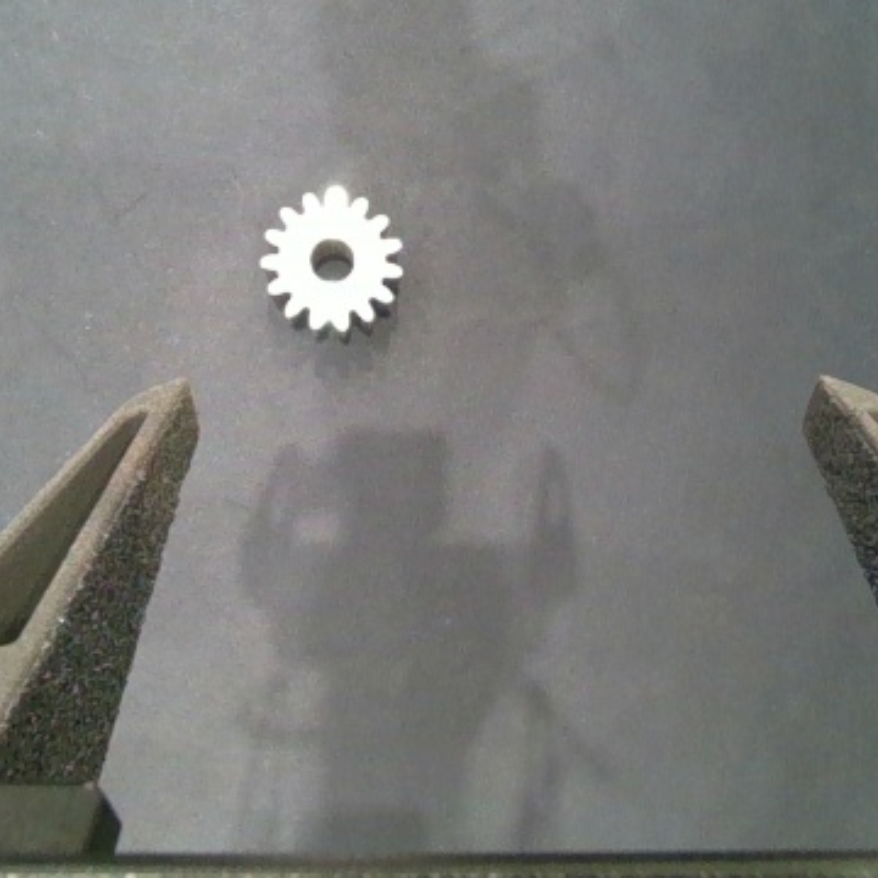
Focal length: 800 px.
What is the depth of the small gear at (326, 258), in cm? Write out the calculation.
True size ≈ 4.6 cm
Edge pixels: (281, 218), (378, 304)
Apparent size = √((378 − 281)² + (304 − 218)²) = 130 px
Depth = focal length × true size ÷ apparent size = 800 × 4.6 ÷ 130 = 28.3 cm
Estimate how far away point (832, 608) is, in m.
0.34
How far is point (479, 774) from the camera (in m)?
0.32
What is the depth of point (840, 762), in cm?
33.7
